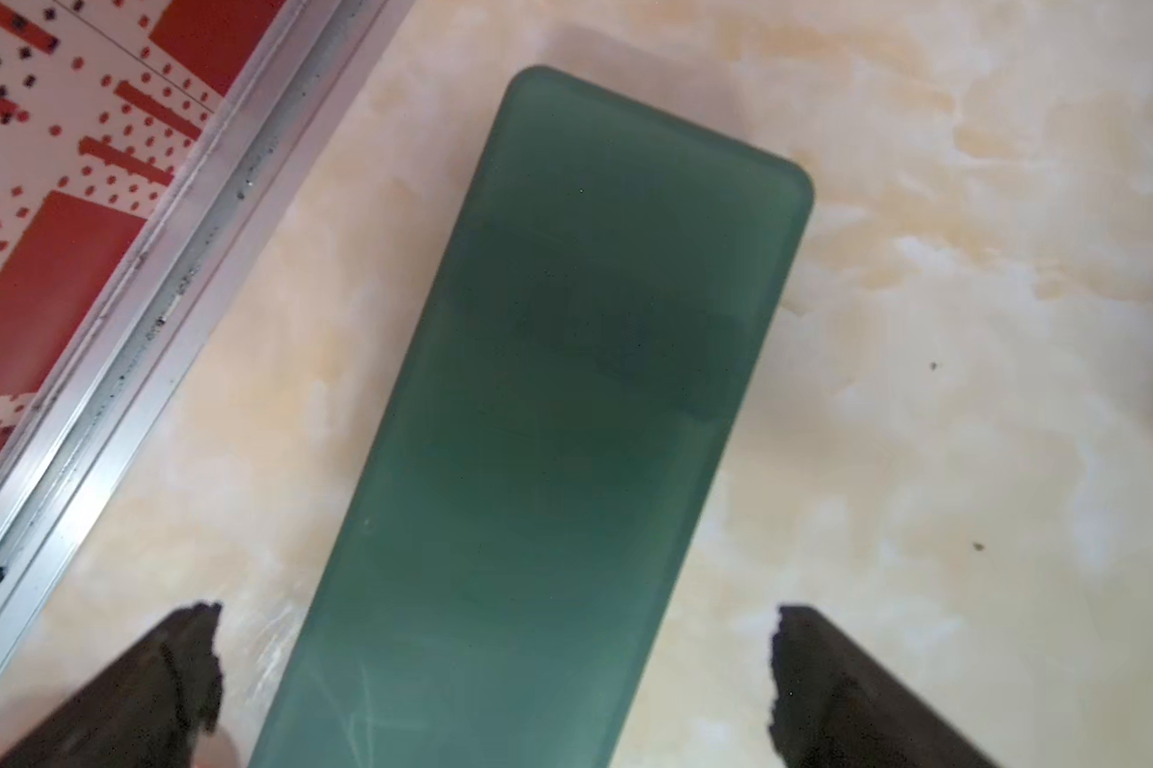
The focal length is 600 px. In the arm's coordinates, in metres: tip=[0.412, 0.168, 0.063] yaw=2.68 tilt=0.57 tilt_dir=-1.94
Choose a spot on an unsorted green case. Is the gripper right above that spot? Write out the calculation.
Unsorted green case: at (470, 656)
Where the gripper would land: (496, 580)
Error right in the image: about -0.005 m
Error up in the image: about -0.015 m
Image right, in the arm's axes = (cos(yaw), sin(yaw)) = (cos(2.68), sin(2.68)) = (-0.895, 0.445)
Image up, in the arm's axes = (-sin(yaw), cos(yaw)) = (-0.445, -0.895)
Move = error right * image right + error up * image up = -0.005 * (-0.895, 0.445) + (-0.015) * (-0.445, -0.895) = (0.011, 0.011) m
Target = tip + move = (0.412, 0.168) + (0.011, 0.011) = (0.423, 0.179) m
Length of the move = sqrt(0.011^2 + 0.011^2) = 0.016 m
Lined up (within 0.02 m)? 0.016 < 0.02, so yes
